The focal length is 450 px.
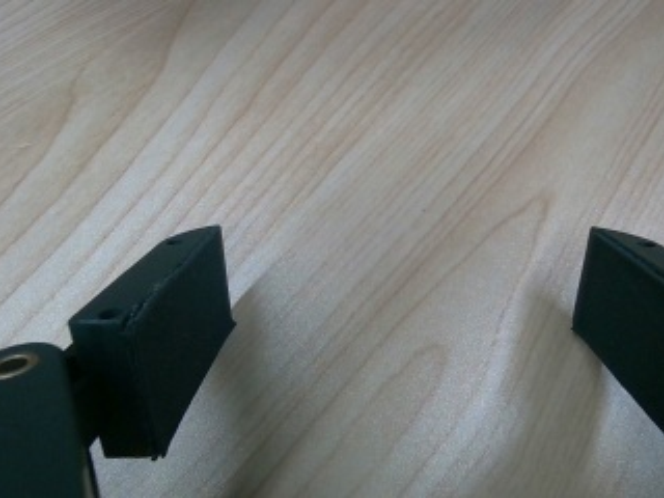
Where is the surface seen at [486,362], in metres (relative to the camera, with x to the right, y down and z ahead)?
(0.034, 0.025, 0.096)

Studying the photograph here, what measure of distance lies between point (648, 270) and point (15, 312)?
0.426 ft

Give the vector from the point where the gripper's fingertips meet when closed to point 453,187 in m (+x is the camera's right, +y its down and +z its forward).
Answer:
(0.013, -0.024, 0.003)

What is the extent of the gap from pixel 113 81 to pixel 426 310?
114 mm

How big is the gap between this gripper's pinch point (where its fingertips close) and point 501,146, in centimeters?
4.6

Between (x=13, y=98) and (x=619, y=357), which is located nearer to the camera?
(x=619, y=357)

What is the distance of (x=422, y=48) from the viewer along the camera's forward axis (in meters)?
0.14

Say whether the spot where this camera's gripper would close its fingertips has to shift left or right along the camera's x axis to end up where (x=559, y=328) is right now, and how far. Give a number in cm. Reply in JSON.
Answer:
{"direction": "right", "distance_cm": 3.3}

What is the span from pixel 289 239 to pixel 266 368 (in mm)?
31

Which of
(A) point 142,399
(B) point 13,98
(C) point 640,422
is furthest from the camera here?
(B) point 13,98

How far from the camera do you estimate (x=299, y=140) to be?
12.5 cm

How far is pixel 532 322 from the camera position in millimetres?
99

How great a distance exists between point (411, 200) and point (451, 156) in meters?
0.02

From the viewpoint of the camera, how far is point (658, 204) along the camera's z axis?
109mm

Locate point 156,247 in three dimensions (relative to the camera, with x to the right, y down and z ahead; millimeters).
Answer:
(-31, 0, 84)

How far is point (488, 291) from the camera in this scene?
0.10 m

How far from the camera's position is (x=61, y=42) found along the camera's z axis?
0.487 ft

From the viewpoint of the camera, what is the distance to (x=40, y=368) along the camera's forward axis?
62 mm

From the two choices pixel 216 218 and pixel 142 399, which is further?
pixel 216 218

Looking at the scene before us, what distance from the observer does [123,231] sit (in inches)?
4.58

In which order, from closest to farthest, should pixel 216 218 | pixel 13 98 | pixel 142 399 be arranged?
pixel 142 399, pixel 216 218, pixel 13 98

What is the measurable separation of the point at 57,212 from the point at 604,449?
13.9 centimetres

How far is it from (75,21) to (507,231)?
0.494 ft

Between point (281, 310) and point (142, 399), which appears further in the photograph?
point (281, 310)

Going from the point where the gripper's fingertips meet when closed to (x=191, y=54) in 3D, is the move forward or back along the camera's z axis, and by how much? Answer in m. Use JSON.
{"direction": "forward", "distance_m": 0.030}

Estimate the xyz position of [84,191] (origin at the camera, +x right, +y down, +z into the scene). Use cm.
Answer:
(-6.4, -1.5, 12.2)

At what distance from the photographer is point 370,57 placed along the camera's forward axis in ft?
0.45
